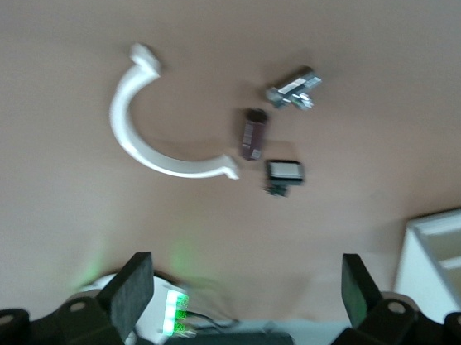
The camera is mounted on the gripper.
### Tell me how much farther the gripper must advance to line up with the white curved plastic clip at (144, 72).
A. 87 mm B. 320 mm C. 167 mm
C.

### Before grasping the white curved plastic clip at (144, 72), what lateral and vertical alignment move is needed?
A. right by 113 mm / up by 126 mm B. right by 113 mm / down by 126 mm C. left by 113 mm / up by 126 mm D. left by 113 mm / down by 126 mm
C.

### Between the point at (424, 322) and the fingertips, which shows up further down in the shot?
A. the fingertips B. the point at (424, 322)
B.

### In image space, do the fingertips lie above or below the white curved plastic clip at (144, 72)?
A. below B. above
A.

